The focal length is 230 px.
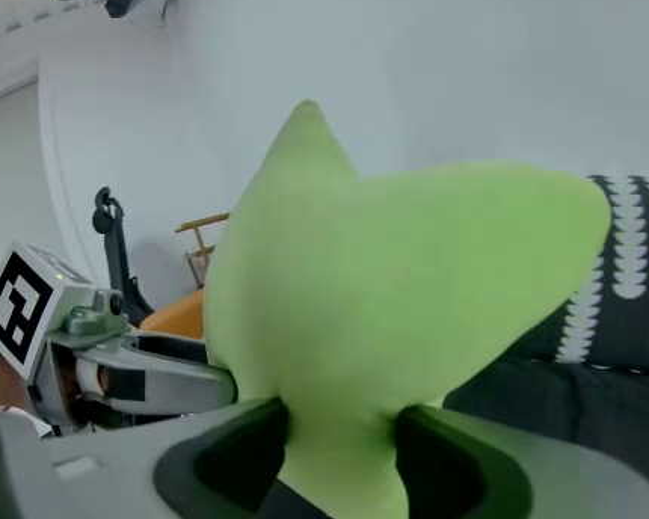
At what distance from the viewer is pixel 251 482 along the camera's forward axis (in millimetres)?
55

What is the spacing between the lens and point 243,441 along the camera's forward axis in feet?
0.185

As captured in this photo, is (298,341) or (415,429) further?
(298,341)

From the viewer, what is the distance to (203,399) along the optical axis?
0.345 feet

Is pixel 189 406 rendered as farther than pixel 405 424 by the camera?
Yes

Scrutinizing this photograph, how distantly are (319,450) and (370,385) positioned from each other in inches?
1.72

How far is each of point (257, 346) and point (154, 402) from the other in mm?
77

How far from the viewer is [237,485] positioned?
0.049m

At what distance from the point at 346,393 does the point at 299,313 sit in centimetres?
3.6

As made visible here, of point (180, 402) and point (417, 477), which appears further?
point (180, 402)

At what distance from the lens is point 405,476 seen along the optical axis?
0.065 m

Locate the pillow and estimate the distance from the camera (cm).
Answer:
(376, 344), 7.7 cm

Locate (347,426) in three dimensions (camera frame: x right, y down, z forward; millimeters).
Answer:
(9, 66, 77)

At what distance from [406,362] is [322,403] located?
0.037 m

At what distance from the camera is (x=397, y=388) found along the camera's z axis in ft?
0.240

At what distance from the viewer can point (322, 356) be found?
8.1 centimetres

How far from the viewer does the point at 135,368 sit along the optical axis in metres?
0.098

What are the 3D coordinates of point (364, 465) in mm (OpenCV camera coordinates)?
(17, 91, 77)
